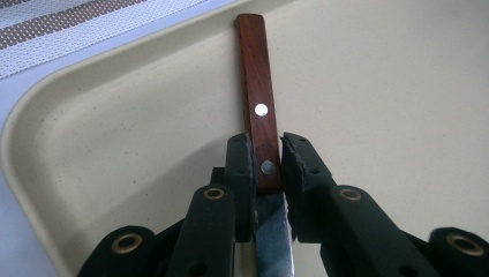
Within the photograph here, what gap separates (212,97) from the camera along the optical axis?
127 millimetres

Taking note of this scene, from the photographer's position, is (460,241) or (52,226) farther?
(52,226)

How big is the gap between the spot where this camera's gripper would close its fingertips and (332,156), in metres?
0.040

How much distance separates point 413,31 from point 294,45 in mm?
106

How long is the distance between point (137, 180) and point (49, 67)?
70 millimetres

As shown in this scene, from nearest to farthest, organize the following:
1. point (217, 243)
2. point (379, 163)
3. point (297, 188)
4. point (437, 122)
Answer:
point (217, 243)
point (297, 188)
point (379, 163)
point (437, 122)

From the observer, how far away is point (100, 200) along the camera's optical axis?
3.86 inches

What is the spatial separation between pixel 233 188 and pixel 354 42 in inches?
5.71

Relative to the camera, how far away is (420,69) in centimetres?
17.4

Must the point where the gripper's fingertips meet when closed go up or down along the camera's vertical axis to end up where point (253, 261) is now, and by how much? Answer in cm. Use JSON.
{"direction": "down", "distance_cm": 3.6}

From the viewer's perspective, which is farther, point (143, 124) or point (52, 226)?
point (143, 124)

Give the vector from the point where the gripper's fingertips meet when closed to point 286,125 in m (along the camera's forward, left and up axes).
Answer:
(0.017, -0.012, 0.014)

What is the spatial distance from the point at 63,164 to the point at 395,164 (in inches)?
6.32

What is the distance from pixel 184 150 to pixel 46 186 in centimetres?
5.2

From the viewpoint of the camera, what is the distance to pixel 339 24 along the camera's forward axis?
0.558ft

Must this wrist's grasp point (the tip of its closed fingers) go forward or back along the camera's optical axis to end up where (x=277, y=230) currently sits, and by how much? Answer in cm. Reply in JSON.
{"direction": "back", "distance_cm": 2.3}

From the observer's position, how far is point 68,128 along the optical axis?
105 mm

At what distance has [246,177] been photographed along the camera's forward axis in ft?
0.243

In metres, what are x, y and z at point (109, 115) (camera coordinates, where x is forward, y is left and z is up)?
(0.111, 0.060, 0.010)

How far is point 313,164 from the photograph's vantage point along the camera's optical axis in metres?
0.078

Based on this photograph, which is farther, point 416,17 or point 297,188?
point 416,17

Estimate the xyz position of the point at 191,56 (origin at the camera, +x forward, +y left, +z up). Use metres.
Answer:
(0.133, 0.028, 0.044)

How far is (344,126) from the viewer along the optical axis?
0.140 meters

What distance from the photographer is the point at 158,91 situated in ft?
0.397

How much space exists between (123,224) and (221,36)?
107mm

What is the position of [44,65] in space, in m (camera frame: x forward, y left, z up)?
(0.116, 0.093, 0.034)

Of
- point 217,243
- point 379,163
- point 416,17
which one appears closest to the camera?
point 217,243
